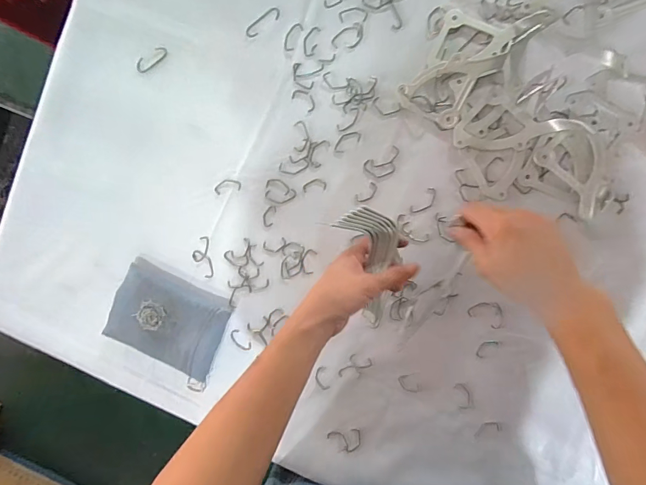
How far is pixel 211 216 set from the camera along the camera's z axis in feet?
1.785

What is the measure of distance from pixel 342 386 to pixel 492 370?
0.669 feet

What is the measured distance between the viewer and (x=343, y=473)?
0.528 m

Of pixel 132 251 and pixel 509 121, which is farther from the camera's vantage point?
pixel 132 251

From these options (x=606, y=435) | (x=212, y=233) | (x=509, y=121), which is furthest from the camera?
(x=212, y=233)

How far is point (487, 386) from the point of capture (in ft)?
1.652

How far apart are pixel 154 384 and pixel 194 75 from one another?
1.540ft

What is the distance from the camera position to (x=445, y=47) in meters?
0.496

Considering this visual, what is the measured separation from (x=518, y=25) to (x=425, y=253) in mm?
315

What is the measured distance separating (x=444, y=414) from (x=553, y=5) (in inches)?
21.73

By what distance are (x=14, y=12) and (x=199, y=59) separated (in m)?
0.514

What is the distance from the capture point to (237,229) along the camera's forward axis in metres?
0.541

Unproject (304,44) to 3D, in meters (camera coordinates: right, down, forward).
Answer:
(-0.026, -0.274, 0.519)

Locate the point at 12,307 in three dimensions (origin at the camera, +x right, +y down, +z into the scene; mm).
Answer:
(-495, 103, 597)

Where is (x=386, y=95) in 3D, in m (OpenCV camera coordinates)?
(0.086, -0.200, 0.508)

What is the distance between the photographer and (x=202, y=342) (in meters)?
0.523

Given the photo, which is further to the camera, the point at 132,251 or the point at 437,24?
the point at 132,251

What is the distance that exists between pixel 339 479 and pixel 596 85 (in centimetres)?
62.5

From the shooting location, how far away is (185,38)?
543mm

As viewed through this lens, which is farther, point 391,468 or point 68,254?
point 68,254

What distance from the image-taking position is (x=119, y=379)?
0.583 meters

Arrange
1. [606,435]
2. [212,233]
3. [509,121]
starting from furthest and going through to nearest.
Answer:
[212,233]
[509,121]
[606,435]

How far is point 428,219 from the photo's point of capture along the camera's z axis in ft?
1.663
